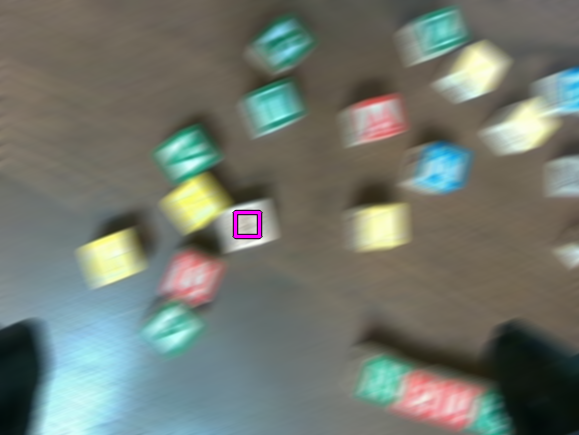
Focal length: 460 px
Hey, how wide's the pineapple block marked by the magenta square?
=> My estimate is 1.3 in.
